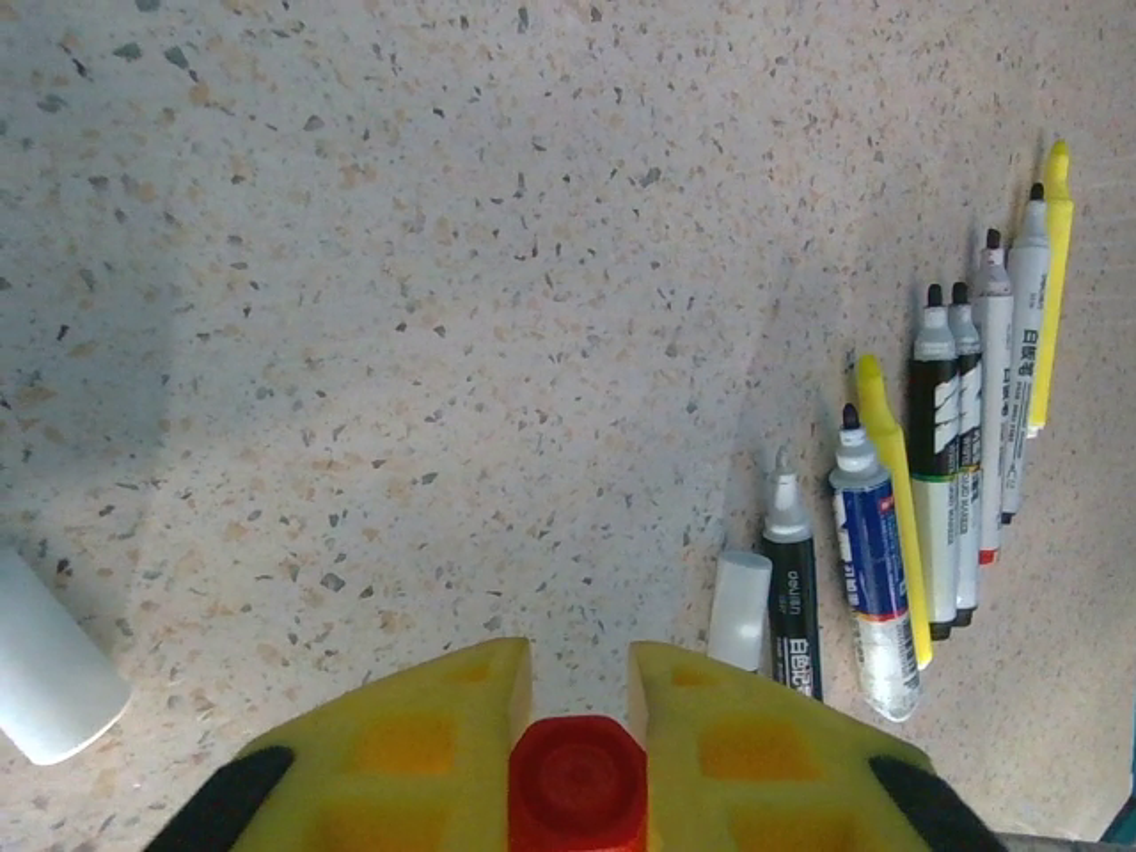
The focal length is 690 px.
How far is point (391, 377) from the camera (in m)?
0.140
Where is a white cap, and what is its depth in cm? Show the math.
Pixel: (741, 609)
Edge pixels: (711, 605), (768, 612)
Apparent size = √((768 - 711)² + (612 - 605)²) = 57 px
True size ≈ 1.6 cm
Depth = focal length · true size / apparent size = 690 · 1.6 / 57 = 19.4 cm
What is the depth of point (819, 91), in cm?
20.6
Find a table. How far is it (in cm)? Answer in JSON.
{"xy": [357, 267], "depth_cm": 13.4}
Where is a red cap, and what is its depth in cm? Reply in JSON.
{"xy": [577, 781], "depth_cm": 7.8}
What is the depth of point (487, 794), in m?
0.058
